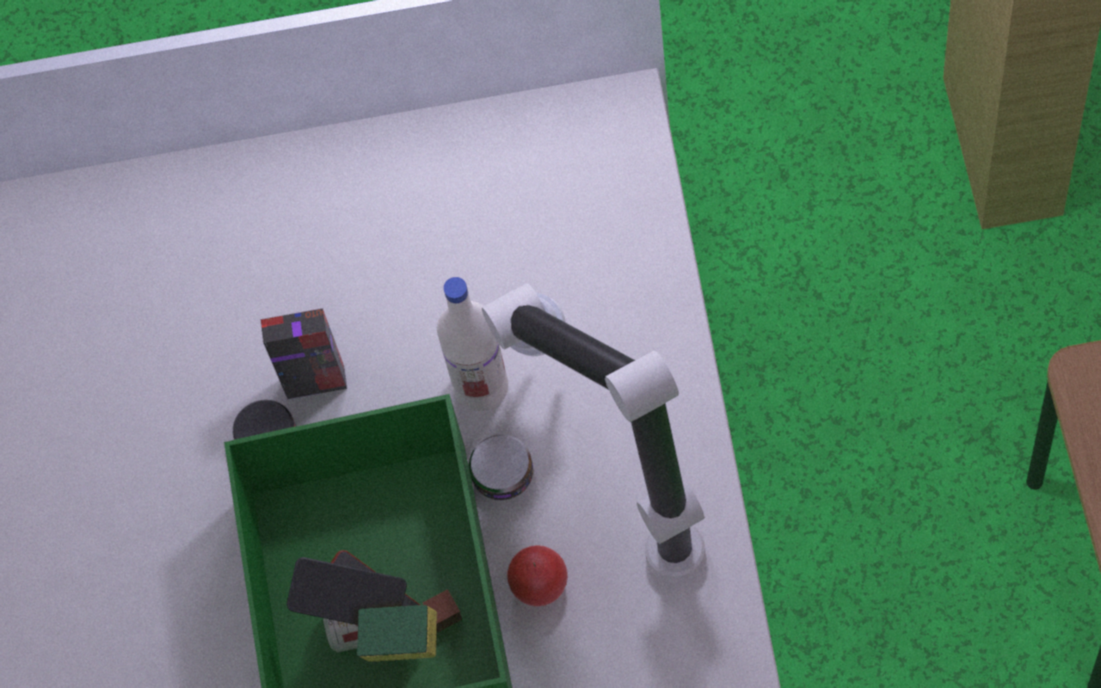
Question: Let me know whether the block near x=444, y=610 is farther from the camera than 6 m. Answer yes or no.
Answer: No

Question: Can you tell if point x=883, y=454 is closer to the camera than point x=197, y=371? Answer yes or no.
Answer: No

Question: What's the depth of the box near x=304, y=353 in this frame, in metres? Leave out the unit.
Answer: 3.44

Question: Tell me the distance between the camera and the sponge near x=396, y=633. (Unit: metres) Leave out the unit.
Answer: 3.23

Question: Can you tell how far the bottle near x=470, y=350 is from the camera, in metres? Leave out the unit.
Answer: 3.36

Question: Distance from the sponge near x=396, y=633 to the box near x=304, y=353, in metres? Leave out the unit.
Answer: 0.43

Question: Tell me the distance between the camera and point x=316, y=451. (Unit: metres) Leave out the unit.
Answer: 3.42

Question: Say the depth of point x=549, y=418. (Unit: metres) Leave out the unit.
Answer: 3.51

